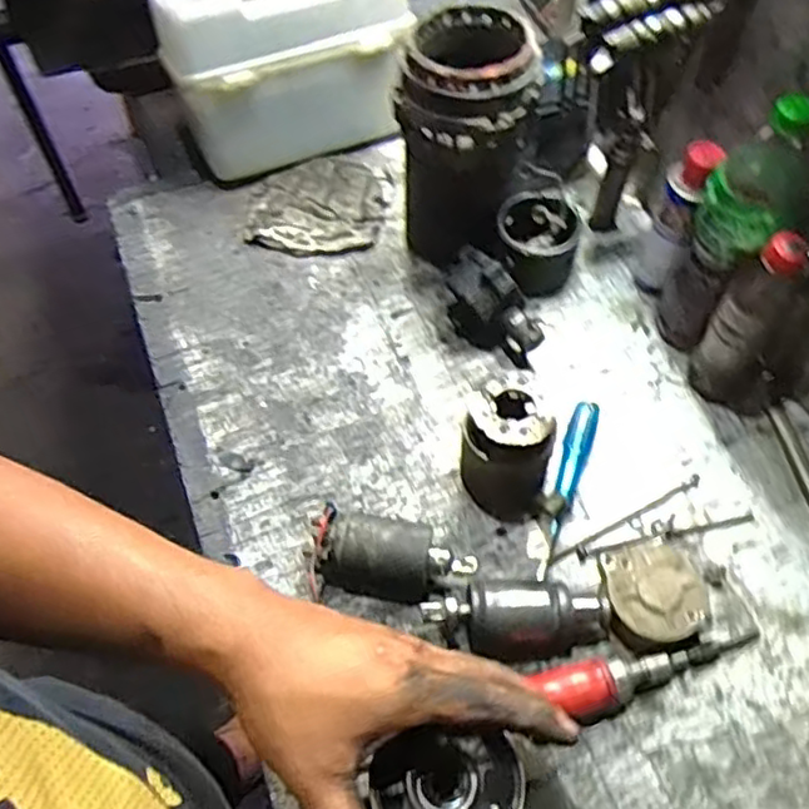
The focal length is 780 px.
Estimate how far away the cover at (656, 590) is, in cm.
64.0
